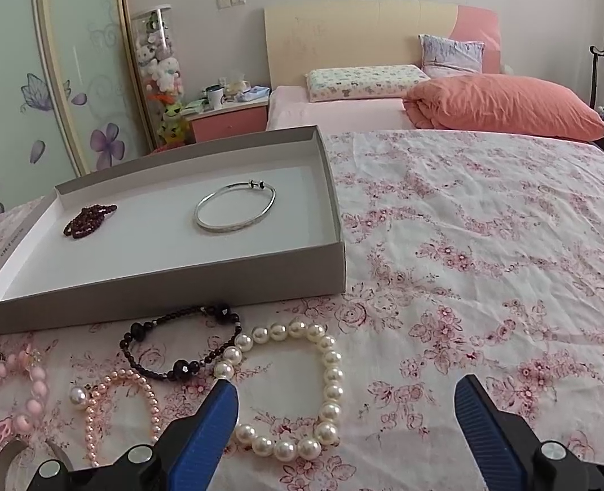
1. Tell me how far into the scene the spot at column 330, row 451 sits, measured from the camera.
It's roughly 12.2 cm from the lens.
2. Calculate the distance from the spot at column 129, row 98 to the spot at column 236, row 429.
It's about 232.9 cm.
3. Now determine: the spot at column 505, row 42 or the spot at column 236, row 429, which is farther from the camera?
The spot at column 505, row 42 is the more distant one.
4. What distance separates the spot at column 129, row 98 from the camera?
Maybe 190.6 cm.
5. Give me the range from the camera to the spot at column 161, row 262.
About 24.1 cm.
